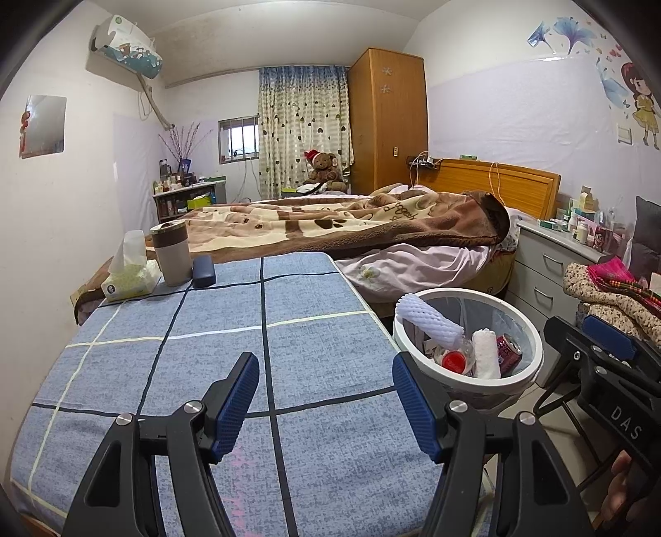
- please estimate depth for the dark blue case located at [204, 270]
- 0.495 meters
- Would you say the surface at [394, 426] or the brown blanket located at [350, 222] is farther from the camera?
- the brown blanket located at [350, 222]
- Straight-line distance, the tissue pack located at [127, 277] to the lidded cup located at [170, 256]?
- 0.115 meters
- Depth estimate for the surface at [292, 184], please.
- 2.606 meters
